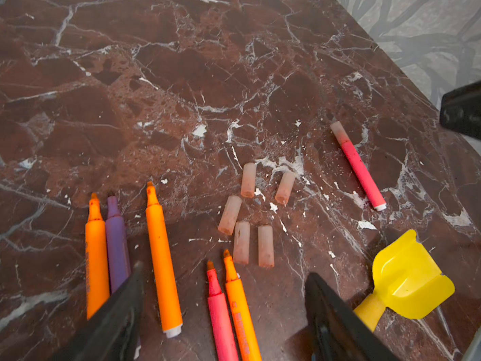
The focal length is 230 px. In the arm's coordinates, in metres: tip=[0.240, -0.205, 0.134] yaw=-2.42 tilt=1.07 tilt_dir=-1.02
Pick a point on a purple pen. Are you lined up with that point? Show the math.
Purple pen: at (116, 242)
Where the gripper would land if lowered vertically: (179, 303)
Error right in the image ≈ -0.057 m
Error up in the image ≈ 0.040 m
Image right, in the arm's axes = (cos(yaw), sin(yaw)) = (cos(-2.42), sin(-2.42)) = (-0.751, -0.661)
Image up, in the arm's axes = (-sin(yaw), cos(yaw)) = (0.661, -0.751)
Move = error right * image right + error up * image up = -0.057 * (-0.751, -0.661) + 0.040 * (0.661, -0.751) = (0.069, 0.008) m
Goal = tip + move = (0.240, -0.205) + (0.069, 0.008) = (0.309, -0.197) m
Distance to move = sqrt(0.069^2 + 0.008^2) = 0.069 m
Lined up (within 0.02 m)? 0.069 >= 0.02, so no
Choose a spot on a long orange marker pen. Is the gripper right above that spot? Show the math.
Long orange marker pen: at (162, 260)
Where the gripper would land if lowered vertically: (179, 303)
Error right in the image ≈ -0.018 m
Error up in the image ≈ 0.029 m
Image right, in the arm's axes = (cos(yaw), sin(yaw)) = (cos(-2.42), sin(-2.42)) = (-0.751, -0.661)
Image up, in the arm's axes = (-sin(yaw), cos(yaw)) = (0.661, -0.751)
Move = error right * image right + error up * image up = -0.018 * (-0.751, -0.661) + 0.029 * (0.661, -0.751) = (0.033, -0.010) m
Goal = tip + move = (0.240, -0.205) + (0.033, -0.010) = (0.273, -0.215) m
Distance to move = sqrt(0.033^2 + (-0.010)^2) = 0.034 m
Lined up (within 0.02 m)? 0.034 >= 0.02, so no
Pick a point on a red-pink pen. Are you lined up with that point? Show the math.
Red-pink pen: at (219, 309)
Where the gripper would land if lowered vertically: (179, 303)
Error right in the image ≈ 0.033 m
Error up in the image ≈ -0.004 m
Image right, in the arm's axes = (cos(yaw), sin(yaw)) = (cos(-2.42), sin(-2.42)) = (-0.751, -0.661)
Image up, in the arm's axes = (-sin(yaw), cos(yaw)) = (0.661, -0.751)
Move = error right * image right + error up * image up = 0.033 * (-0.751, -0.661) + (-0.004) * (0.661, -0.751) = (-0.027, -0.019) m
Goal = tip + move = (0.240, -0.205) + (-0.027, -0.019) = (0.213, -0.224) m
Distance to move = sqrt((-0.027)^2 + (-0.019)^2) = 0.033 m
Lined up (within 0.02 m)? 0.033 >= 0.02, so no
